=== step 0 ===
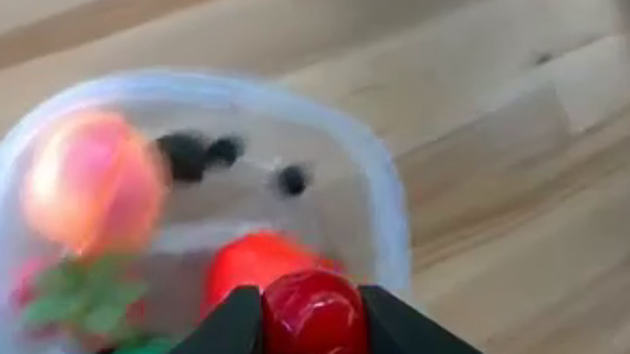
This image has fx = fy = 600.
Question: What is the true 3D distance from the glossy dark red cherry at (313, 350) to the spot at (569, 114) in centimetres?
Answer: around 31.1 cm

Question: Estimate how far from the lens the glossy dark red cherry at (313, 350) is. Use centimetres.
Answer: around 9.1 cm

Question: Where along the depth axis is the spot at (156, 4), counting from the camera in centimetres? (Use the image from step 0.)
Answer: around 26.8 cm

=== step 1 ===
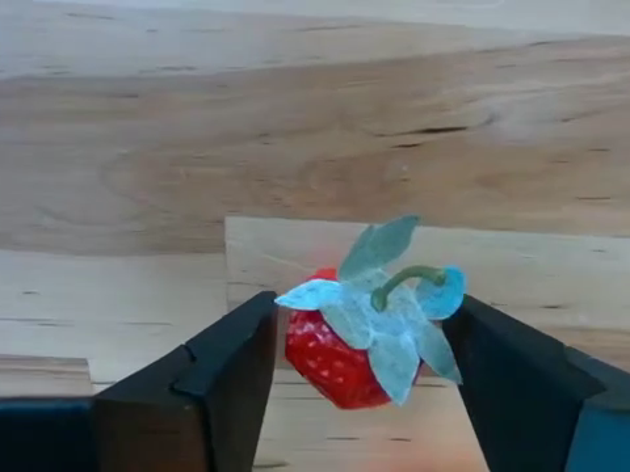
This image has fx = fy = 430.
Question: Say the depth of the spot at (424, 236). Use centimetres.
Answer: around 10.3 cm

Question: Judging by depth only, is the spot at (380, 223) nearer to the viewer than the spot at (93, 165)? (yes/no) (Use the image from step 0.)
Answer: no

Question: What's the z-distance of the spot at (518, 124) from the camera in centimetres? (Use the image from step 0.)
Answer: around 34.2 cm

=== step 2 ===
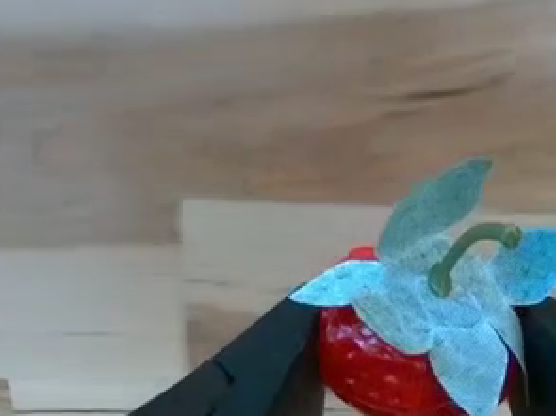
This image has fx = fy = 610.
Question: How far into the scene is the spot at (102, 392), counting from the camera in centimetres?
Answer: around 14.2 cm

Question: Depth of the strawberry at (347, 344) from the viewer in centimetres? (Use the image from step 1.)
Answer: around 7.9 cm

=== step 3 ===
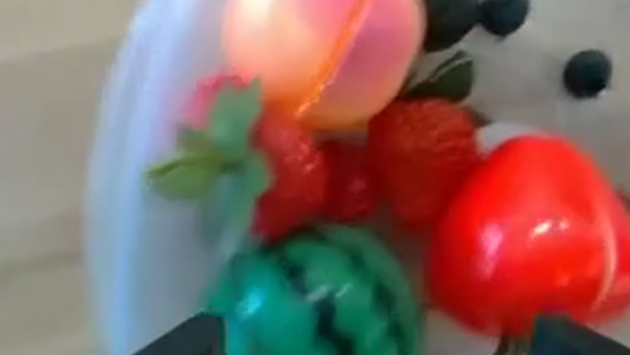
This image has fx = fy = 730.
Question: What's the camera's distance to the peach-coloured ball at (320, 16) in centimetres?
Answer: around 17.6 cm

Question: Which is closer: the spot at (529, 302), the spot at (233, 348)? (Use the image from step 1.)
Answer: the spot at (233, 348)

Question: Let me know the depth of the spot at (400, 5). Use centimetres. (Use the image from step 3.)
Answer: around 18.2 cm

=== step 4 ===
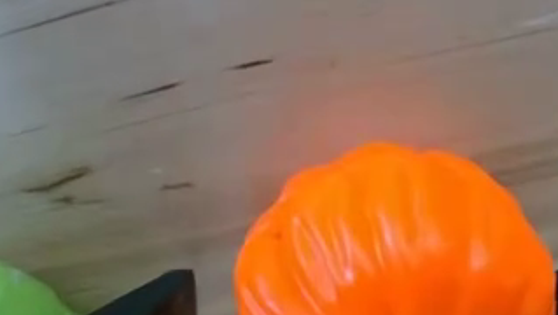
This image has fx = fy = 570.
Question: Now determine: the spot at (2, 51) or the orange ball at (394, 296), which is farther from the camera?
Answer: the spot at (2, 51)

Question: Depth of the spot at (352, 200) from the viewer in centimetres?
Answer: around 7.9 cm

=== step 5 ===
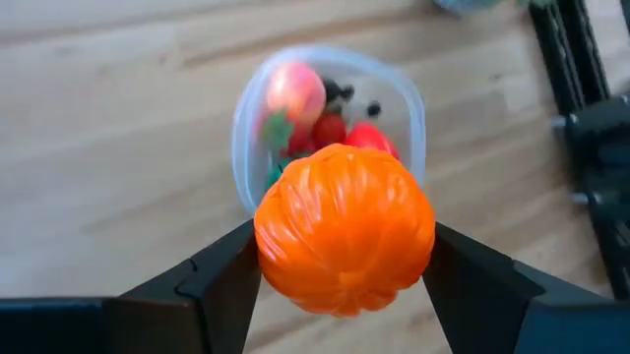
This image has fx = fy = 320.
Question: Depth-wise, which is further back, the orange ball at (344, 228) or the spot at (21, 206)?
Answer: the spot at (21, 206)

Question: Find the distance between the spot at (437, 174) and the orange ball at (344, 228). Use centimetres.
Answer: around 31.7 cm

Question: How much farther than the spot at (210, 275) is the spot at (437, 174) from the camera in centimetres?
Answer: around 30.0 cm

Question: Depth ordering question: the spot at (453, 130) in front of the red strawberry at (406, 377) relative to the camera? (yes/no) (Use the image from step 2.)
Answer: no

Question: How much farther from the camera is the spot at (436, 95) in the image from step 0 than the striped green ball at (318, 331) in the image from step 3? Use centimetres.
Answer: 14.4 cm

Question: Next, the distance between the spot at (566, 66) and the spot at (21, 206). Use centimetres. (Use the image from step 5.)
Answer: around 62.2 cm

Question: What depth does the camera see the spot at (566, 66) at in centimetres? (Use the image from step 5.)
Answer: around 42.9 cm

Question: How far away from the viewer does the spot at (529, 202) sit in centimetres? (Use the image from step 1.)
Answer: around 9.9 cm

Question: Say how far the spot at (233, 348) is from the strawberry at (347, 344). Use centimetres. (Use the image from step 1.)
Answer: around 2.1 cm

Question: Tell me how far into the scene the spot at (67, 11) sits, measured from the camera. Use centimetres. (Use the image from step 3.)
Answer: around 21.5 cm

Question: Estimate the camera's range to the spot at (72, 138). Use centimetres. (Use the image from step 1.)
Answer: around 9.8 cm

